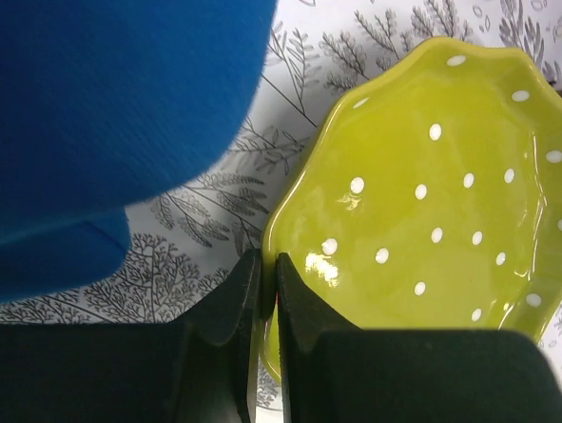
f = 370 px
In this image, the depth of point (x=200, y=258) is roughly 15.8 cm.
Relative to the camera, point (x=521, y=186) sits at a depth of 20.6 cm.
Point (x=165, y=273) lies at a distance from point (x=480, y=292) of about 17.2 cm.
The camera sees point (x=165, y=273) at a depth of 15.3 cm.
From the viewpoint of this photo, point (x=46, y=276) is 7.2 cm away.
